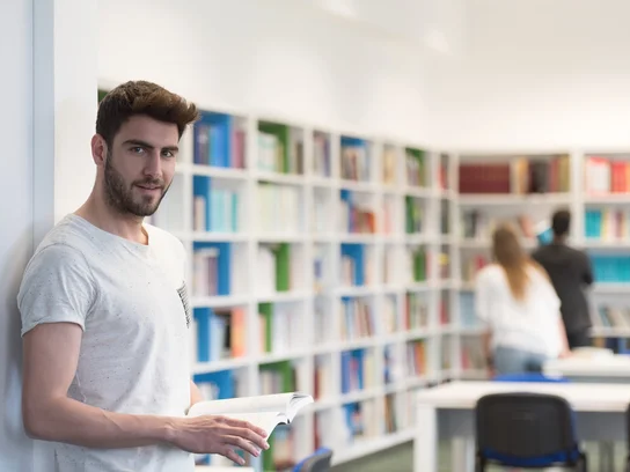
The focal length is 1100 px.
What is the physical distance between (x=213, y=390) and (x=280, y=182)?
1581mm

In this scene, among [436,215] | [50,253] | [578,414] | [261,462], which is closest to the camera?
[50,253]

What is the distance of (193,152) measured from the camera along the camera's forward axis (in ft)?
21.1

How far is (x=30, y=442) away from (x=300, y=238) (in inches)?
199

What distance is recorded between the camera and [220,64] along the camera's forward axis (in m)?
7.38

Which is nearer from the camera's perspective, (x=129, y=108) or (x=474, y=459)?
(x=129, y=108)

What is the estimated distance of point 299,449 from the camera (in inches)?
296

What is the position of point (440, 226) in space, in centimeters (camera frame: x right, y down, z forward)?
(114, -9, 995)

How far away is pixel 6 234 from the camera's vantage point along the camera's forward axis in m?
2.41

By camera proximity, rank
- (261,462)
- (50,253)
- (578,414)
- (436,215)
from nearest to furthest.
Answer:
(50,253) → (578,414) → (261,462) → (436,215)

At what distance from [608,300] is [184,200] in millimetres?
5155

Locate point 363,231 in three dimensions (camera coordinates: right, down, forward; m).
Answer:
(0.38, -0.03, 8.63)

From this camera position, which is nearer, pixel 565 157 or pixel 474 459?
pixel 474 459

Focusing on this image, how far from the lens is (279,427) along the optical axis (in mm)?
7339

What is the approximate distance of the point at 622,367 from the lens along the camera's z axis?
685 cm

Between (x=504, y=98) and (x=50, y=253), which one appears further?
(x=504, y=98)

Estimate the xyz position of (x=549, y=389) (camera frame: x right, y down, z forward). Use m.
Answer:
(1.27, 0.83, 5.94)

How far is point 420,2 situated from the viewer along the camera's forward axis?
9592mm

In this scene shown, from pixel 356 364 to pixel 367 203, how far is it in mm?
1298

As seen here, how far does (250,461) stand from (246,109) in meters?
2.20

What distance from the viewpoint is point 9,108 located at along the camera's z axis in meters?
2.44

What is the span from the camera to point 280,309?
24.7ft

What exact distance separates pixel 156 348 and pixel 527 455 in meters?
3.46
